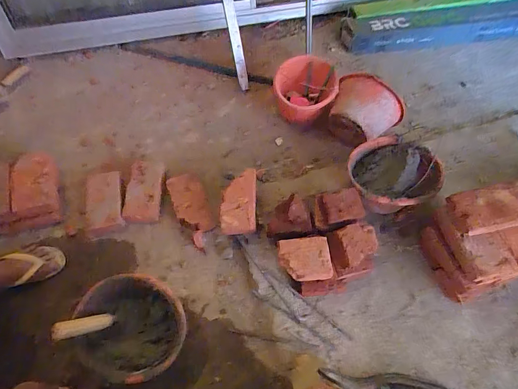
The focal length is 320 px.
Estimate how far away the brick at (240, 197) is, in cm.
94.2
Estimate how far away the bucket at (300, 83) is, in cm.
120.1
